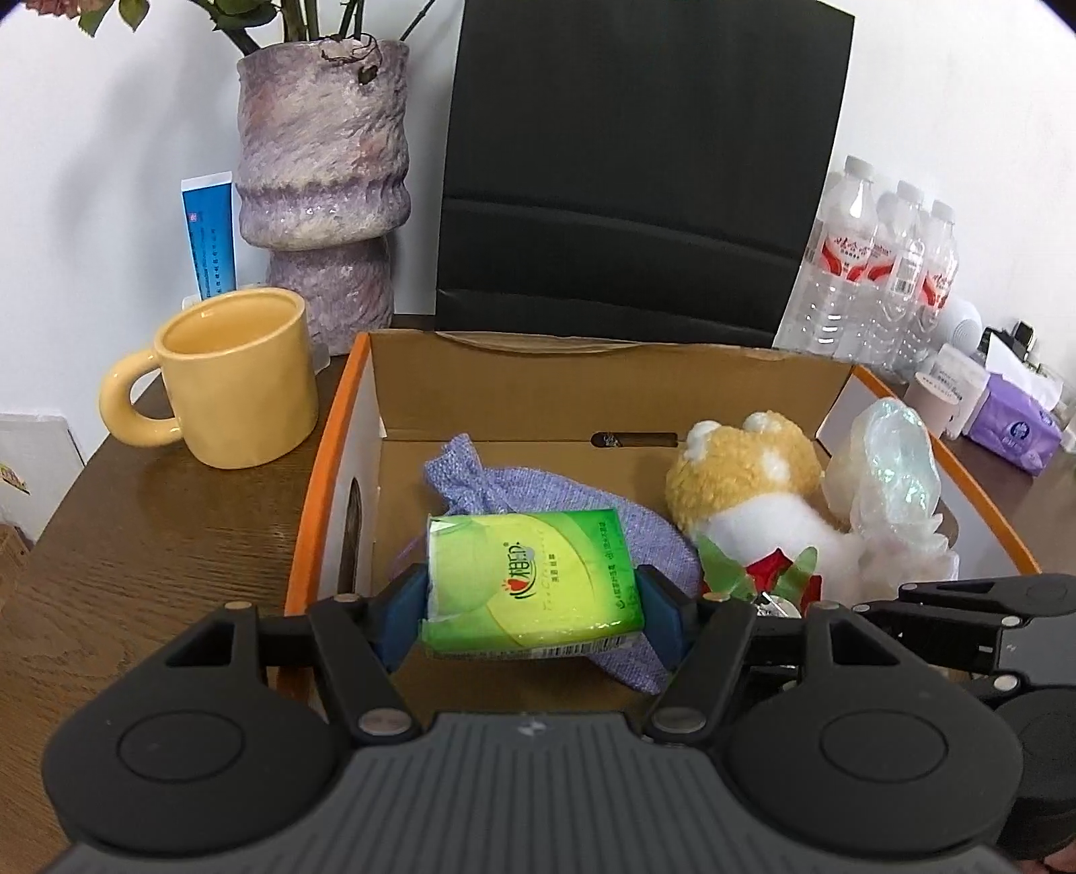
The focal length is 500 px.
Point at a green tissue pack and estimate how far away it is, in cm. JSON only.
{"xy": [517, 583], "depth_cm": 14.6}
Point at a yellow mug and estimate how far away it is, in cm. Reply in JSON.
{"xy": [233, 356], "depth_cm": 22.0}
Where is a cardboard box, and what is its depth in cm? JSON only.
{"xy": [532, 402], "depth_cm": 28.6}
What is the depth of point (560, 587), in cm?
14.6
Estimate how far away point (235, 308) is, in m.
0.276
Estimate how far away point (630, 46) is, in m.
0.226
